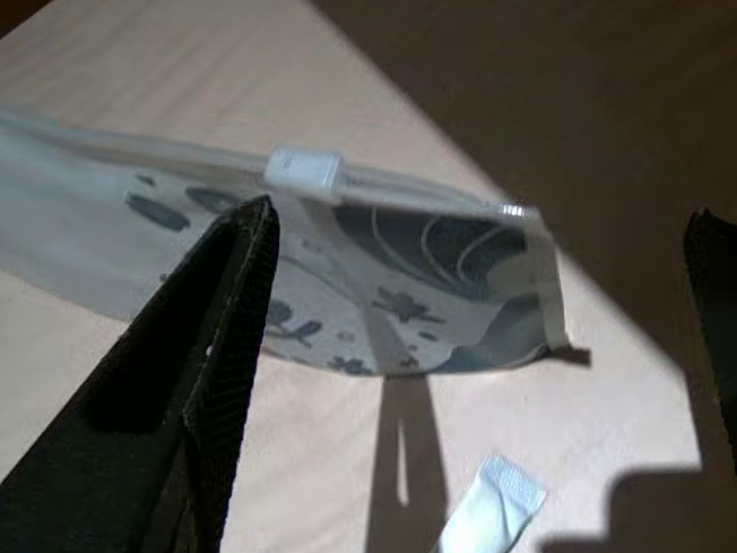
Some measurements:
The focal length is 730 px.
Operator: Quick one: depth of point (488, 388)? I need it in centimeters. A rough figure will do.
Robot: 19 centimeters
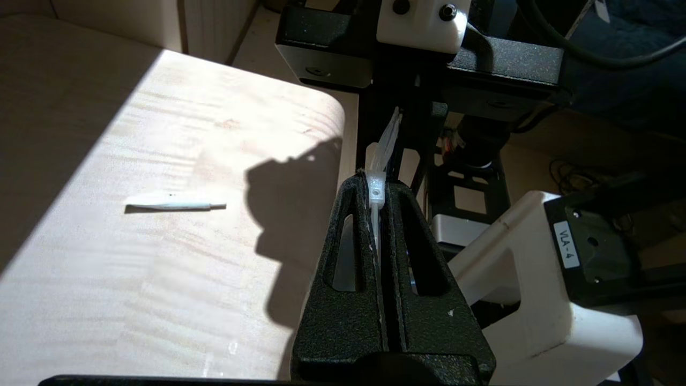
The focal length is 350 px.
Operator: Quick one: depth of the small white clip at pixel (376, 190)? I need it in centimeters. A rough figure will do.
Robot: 11 centimeters
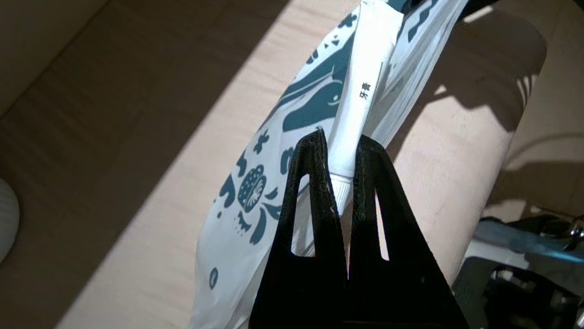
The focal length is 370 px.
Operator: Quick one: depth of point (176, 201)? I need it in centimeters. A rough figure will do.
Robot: 27 centimeters
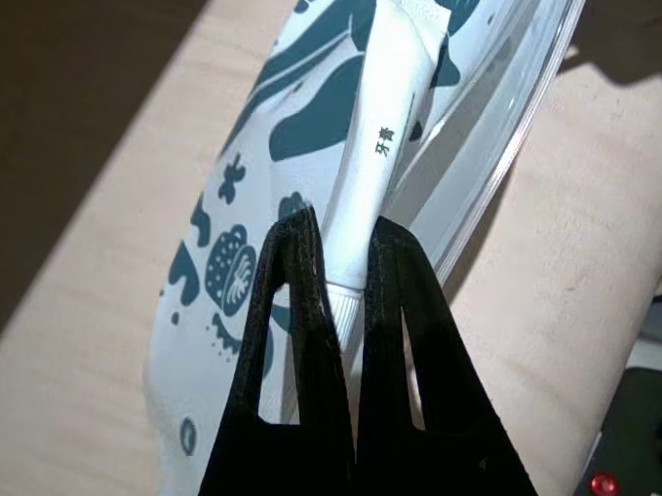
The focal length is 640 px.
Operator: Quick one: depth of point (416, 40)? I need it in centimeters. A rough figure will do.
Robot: 12 centimeters
